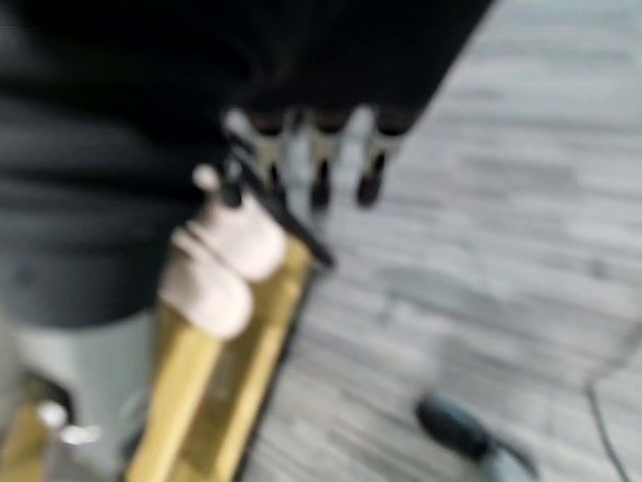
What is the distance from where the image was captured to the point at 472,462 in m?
0.501

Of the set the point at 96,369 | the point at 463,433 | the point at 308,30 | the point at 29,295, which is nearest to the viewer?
the point at 308,30

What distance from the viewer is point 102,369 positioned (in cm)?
19.0

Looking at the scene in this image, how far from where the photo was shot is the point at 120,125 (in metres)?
0.071

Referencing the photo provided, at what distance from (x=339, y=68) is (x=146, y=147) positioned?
5.3 centimetres

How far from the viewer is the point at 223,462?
0.601 metres

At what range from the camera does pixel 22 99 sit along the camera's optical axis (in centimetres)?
6.8

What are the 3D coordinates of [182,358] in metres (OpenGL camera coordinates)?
(-0.177, -0.147, -0.454)

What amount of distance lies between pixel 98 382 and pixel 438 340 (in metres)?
0.550

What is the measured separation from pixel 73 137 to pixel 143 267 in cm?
7.0

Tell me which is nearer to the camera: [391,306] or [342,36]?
[342,36]

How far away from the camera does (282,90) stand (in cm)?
8.6

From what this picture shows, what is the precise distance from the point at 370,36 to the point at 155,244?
10.5 centimetres

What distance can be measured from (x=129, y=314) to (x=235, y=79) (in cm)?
14.1

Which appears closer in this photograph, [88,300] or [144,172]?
[144,172]

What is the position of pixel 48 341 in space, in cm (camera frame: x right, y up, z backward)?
(-13.2, -4.4, -16.2)

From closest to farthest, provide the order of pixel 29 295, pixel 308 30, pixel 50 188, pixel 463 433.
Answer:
pixel 308 30 < pixel 50 188 < pixel 29 295 < pixel 463 433

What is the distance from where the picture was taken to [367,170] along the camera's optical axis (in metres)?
0.139

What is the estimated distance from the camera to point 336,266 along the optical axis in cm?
72.0

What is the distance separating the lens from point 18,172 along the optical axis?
0.083 m

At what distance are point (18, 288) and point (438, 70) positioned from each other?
0.161 meters

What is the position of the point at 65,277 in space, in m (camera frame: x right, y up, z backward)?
(-0.092, -0.008, -0.122)

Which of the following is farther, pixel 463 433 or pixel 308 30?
pixel 463 433
